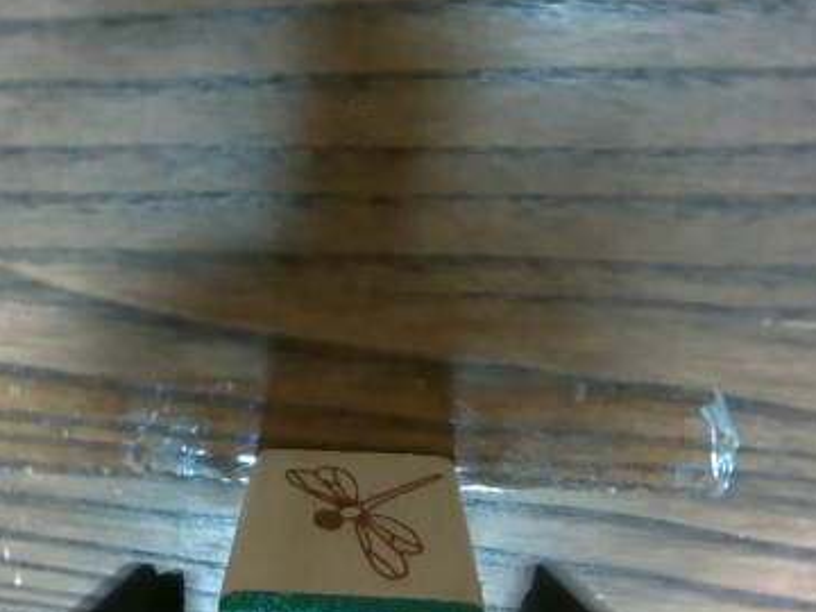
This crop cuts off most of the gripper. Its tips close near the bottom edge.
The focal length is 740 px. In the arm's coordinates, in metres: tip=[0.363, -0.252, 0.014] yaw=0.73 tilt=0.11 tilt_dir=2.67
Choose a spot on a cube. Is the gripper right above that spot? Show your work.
Cube: at (350, 592)
Spot straight below the gripper: (317, 607)
Offset right in the image ≈ 0.004 m
Offset up in the image ≈ 0.010 m
Image right, in the arm's axes = (cos(yaw), sin(yaw)) = (cos(0.73), sin(0.73)) = (0.745, 0.667)
Image up, in the arm's axes = (-sin(yaw), cos(yaw)) = (-0.667, 0.745)
Move = offset right × image right + offset up × image up = 0.004 × (0.745, 0.667) + 0.010 × (-0.667, 0.745) = (-0.004, 0.010) m
Target = tip + move = (0.363, -0.252) + (-0.004, 0.010) = (0.359, -0.242) m
Length of the move = √((-0.004)² + 0.010²) = 0.011 m
Lined up (within 0.02 m)? 0.011 < 0.02, so yes
